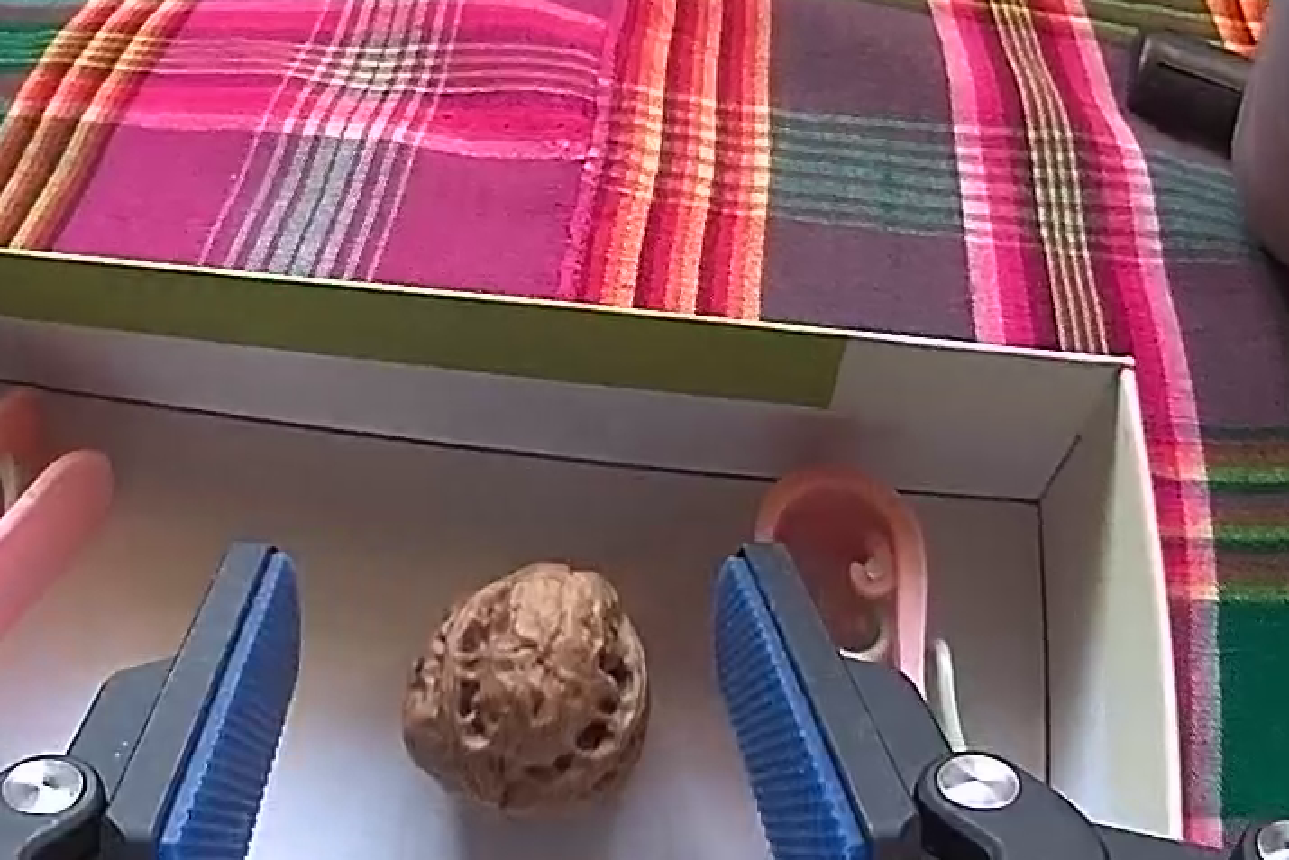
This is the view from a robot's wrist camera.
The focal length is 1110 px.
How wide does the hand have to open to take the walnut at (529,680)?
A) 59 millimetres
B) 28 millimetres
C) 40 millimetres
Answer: B
